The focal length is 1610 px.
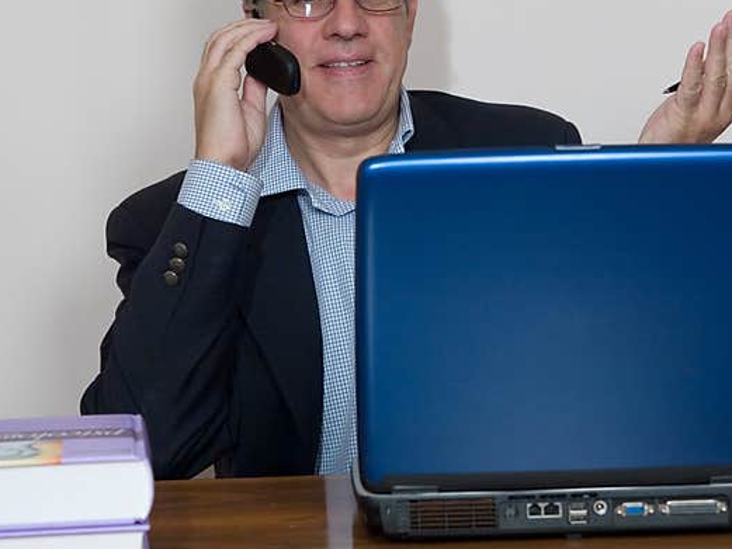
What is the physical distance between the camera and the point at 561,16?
120 inches

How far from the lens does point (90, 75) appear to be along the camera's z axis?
3030mm

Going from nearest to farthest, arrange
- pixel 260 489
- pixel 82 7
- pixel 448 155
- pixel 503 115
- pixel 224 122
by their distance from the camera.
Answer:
pixel 448 155 < pixel 260 489 < pixel 224 122 < pixel 503 115 < pixel 82 7

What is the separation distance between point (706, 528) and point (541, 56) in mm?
1630

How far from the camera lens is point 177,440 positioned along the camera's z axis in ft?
6.64

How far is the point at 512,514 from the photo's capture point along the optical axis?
154cm

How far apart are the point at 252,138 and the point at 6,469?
888 millimetres

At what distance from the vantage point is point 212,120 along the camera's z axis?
2.13 meters

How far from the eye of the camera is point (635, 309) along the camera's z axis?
1481mm

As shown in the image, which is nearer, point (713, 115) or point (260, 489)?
point (260, 489)

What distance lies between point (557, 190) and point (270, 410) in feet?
2.87

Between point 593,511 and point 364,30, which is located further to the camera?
point 364,30

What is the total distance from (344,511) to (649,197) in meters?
0.48

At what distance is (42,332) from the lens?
3.13 meters

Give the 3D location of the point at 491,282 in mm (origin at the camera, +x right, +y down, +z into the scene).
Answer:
(115, 8, 1475)

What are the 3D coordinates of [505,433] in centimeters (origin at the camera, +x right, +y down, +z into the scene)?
(13, 15, 150)

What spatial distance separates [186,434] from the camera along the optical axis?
2.03m

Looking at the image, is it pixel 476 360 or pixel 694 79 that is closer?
pixel 476 360

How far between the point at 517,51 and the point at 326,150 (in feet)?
2.36

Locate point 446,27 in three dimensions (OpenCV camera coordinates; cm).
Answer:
(15, -47, 304)

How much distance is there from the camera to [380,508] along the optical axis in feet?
5.04

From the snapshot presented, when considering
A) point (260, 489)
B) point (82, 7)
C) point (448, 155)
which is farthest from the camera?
point (82, 7)

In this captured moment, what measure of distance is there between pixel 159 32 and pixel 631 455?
5.78 feet
